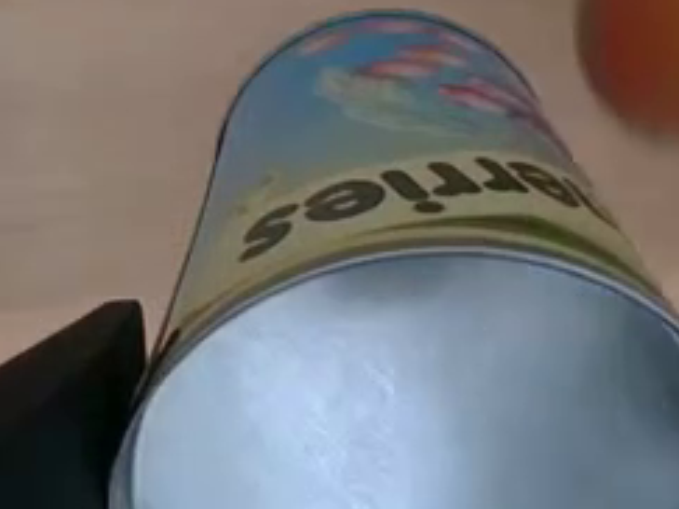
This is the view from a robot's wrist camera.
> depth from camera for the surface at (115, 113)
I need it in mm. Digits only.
216
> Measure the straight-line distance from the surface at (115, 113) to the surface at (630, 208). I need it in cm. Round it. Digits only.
13
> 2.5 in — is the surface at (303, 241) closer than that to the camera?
nope
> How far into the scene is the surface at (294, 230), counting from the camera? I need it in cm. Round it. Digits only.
9
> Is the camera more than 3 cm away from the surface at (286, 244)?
yep
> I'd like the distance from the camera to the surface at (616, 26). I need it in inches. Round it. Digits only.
8
